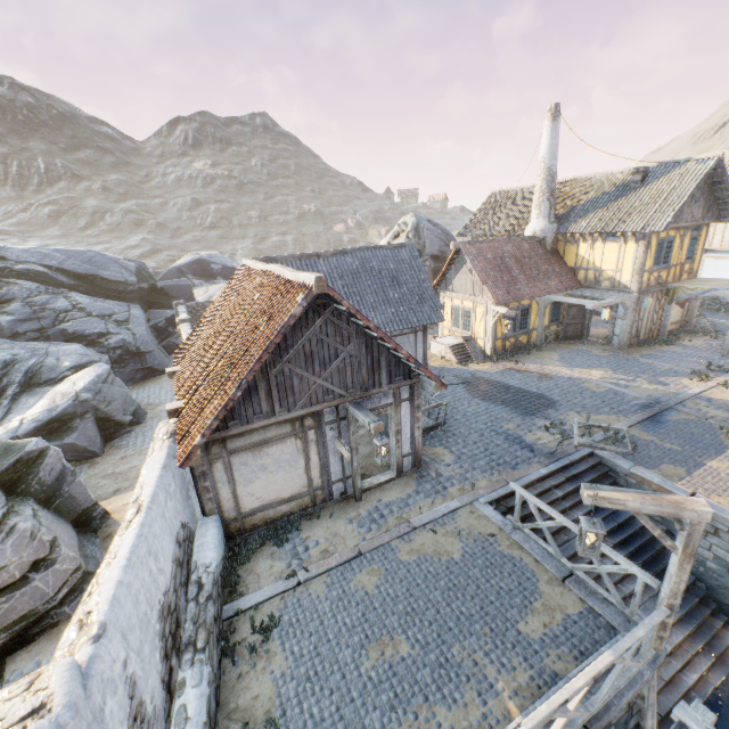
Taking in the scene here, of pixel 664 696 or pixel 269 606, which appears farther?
pixel 664 696

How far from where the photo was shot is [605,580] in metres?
6.68

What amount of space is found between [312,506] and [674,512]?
7.36 m

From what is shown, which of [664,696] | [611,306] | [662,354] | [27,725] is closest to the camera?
[27,725]

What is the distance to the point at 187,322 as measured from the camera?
18.0 m

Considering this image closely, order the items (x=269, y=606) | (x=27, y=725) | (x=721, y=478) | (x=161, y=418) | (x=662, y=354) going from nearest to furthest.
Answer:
(x=27, y=725)
(x=269, y=606)
(x=721, y=478)
(x=161, y=418)
(x=662, y=354)

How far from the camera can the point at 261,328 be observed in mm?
7625

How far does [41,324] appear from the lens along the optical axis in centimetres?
1748

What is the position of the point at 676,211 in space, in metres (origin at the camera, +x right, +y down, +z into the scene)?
(13.74, -6.76, 16.08)

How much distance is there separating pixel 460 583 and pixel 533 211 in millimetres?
20274

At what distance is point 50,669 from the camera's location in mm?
3348

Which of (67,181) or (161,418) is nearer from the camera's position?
(161,418)

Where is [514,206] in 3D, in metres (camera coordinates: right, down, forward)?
(10.14, -10.68, 24.67)

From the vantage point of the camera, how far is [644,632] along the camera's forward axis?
524 cm

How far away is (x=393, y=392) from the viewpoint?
31.3 ft

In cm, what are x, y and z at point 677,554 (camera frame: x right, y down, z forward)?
(457, 277, 533)

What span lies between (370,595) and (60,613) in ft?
19.9

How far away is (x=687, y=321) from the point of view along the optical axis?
20.9m

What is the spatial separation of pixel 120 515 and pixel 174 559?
4847 mm

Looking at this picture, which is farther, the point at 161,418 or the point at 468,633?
the point at 161,418

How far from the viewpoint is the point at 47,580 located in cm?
684

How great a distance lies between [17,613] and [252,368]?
19.9 ft

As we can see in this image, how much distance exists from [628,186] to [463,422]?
1617 centimetres
